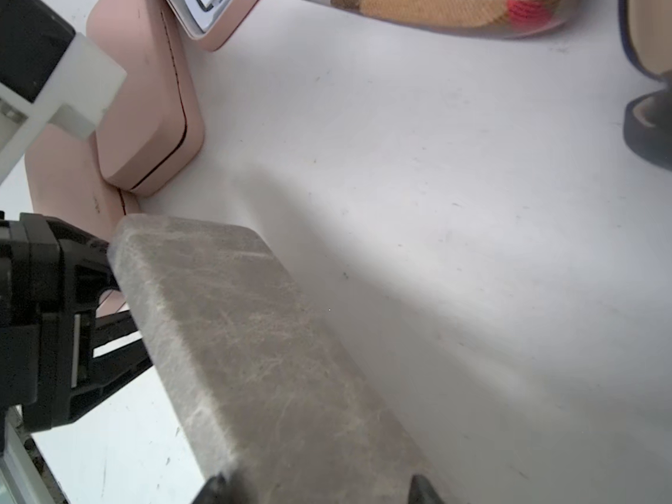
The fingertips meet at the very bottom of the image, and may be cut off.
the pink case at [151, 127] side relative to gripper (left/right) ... Left.
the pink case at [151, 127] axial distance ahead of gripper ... 0.186 metres.
